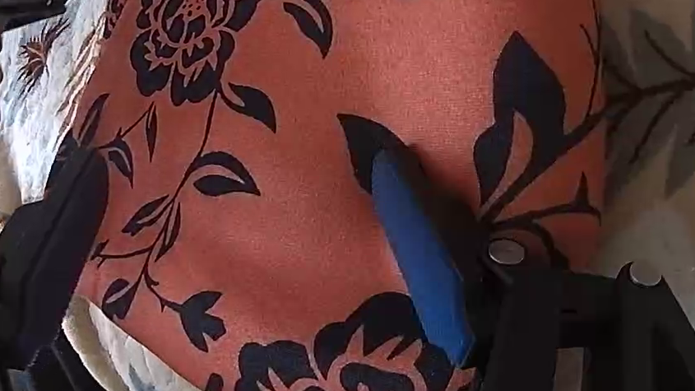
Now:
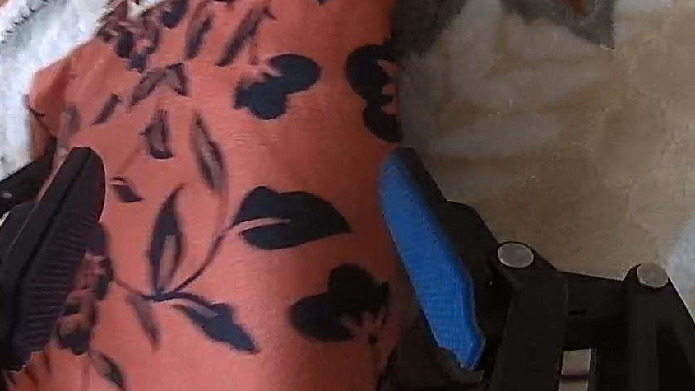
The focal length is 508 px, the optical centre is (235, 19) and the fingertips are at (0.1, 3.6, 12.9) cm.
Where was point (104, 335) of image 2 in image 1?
[247, 63]
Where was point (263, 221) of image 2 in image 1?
out of view
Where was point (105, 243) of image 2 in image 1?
out of view
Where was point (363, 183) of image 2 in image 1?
out of view
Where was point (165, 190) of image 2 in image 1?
out of view
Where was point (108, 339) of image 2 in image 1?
[252, 66]
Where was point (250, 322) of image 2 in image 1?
out of view
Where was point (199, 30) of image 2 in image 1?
out of view
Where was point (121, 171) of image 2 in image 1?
out of view
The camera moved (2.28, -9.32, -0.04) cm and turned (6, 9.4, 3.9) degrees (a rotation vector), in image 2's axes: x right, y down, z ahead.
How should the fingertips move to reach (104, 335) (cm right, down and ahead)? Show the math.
In image 1: (247, 63)
Lens distortion: too large to triangulate
Depth ≈ 15.8 cm
Right of the camera ≈ -4.9 cm
Down from the camera ≈ 11.8 cm
From the fingertips = (right, down, depth) − fingertips = (-4.9, 11.8, 15.8) − (0.1, 3.6, 12.9) = (-5.0, 8.2, 2.9) cm
If I closed now, would that point be between the fingertips? no
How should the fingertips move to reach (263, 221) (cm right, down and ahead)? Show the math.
In image 1: out of view, so can't triangulate
Depth ≈ 12.8 cm
Right of the camera ≈ 0.7 cm
Down from the camera ≈ 5.4 cm
From the fingertips = (right, down, depth) − fingertips = (0.7, 5.4, 12.8) − (0.1, 3.6, 12.9) = (0.6, 1.8, -0.1) cm
If I closed now, would that point be between the fingertips? maybe
